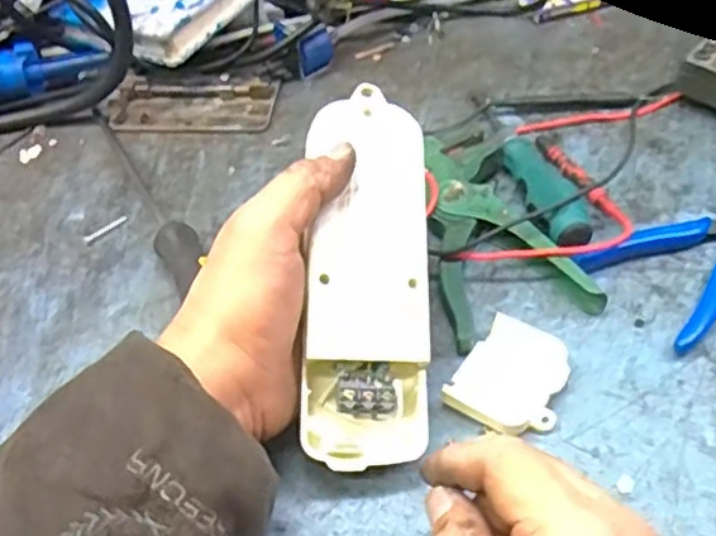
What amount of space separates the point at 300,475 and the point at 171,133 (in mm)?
311

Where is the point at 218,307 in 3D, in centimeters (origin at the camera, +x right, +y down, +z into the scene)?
(-5.9, 1.7, 33.5)

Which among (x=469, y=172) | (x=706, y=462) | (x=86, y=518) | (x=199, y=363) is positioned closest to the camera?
(x=86, y=518)

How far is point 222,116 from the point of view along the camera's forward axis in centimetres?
59.6

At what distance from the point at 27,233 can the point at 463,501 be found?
0.361 meters

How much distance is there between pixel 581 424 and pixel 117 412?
223mm

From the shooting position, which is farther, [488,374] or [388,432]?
[488,374]

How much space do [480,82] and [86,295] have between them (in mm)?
328

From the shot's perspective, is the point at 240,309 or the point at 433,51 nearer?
the point at 240,309

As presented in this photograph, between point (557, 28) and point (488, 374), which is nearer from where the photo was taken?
point (488, 374)

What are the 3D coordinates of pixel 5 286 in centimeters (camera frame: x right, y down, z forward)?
(-22.0, 1.1, 49.5)

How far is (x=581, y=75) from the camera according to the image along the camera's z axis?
0.605 m

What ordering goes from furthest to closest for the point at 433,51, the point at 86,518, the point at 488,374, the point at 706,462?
the point at 433,51 > the point at 488,374 > the point at 706,462 > the point at 86,518

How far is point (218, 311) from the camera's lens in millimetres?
334

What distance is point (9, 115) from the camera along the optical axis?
0.611 m

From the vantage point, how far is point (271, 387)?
34.7 cm

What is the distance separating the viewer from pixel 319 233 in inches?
14.75

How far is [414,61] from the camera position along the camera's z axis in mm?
635

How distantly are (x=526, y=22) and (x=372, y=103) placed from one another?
314mm

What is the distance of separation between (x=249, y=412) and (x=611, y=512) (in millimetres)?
154

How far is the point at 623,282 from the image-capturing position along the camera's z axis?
452 mm

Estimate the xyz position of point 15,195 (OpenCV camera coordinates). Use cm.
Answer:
(-23.9, -5.1, 55.4)

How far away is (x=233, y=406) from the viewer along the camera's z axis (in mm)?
334
